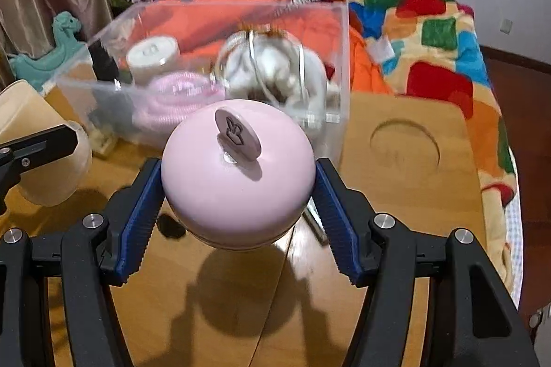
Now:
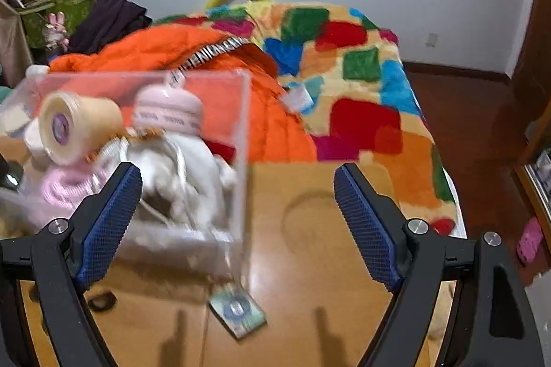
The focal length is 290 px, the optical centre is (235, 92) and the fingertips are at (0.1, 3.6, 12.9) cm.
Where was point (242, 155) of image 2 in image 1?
[344, 71]
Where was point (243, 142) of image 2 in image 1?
[345, 61]
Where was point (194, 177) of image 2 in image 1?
[307, 77]
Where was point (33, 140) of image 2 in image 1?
[135, 59]
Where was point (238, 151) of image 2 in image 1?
[339, 69]
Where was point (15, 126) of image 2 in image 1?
[118, 45]
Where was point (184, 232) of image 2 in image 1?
[299, 112]
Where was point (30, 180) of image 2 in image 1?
[138, 85]
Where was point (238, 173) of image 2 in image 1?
[340, 85]
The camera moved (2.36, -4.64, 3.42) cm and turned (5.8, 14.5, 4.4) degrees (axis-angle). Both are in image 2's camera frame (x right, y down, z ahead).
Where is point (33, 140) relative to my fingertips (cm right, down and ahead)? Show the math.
Same point in image 1: (135, 59)
Lens distortion: too large to triangulate
Estimated depth ≈ 24.9 cm
Right of the camera ≈ -21.3 cm
Down from the camera ≈ 5.1 cm
Offset = (right, down, depth) − fingertips = (-21.3, 5.1, 24.9) − (0.1, 3.6, 12.9) = (-21.4, 1.5, 12.0) cm
Between the fingers? no
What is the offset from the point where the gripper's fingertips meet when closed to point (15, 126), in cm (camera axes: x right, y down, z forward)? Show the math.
Same point in image 1: (118, 45)
Lens distortion: too large to triangulate
Estimated depth ≈ 24.7 cm
Right of the camera ≈ -24.0 cm
Down from the camera ≈ 3.7 cm
Offset = (right, down, depth) − fingertips = (-24.0, 3.7, 24.7) − (0.1, 3.6, 12.9) = (-24.1, 0.1, 11.8) cm
Between the fingers? no
